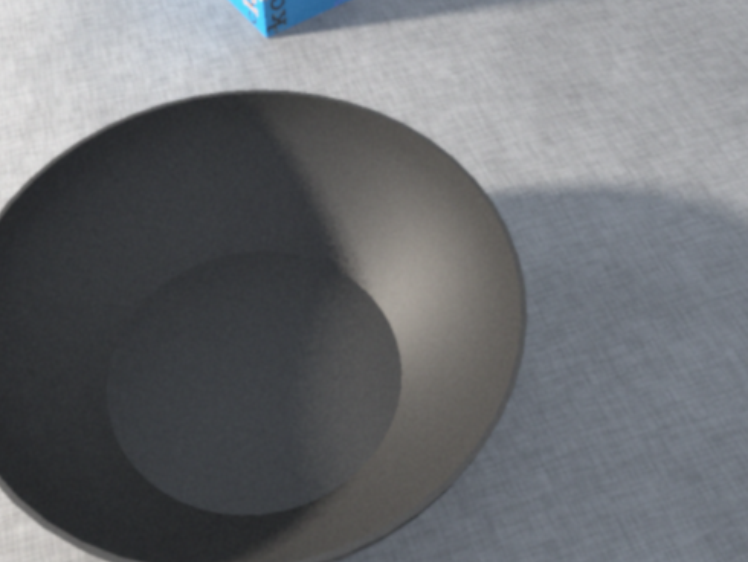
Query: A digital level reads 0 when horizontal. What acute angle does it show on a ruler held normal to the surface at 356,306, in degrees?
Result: approximately 90 degrees
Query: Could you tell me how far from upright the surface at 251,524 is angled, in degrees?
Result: approximately 45 degrees
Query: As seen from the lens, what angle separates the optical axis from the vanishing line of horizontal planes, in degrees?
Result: approximately 55 degrees
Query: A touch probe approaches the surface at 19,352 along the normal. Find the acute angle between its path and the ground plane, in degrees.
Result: approximately 32 degrees
